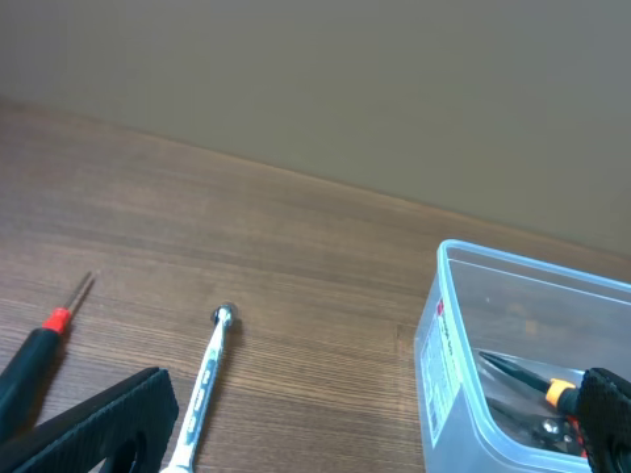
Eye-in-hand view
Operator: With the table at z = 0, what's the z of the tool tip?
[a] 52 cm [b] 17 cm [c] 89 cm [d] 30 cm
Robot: [b]
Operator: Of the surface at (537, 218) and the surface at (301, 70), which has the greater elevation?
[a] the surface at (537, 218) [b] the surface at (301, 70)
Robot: [b]
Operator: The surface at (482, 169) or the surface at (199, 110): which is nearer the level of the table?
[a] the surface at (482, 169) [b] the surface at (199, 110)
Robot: [b]
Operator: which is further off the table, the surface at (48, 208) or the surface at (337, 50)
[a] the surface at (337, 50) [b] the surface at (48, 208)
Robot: [a]
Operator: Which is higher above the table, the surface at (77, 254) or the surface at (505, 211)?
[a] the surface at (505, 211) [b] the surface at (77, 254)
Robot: [a]
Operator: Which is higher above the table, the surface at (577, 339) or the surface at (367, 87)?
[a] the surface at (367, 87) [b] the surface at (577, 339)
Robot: [a]
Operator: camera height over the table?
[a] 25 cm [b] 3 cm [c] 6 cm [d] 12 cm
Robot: [a]
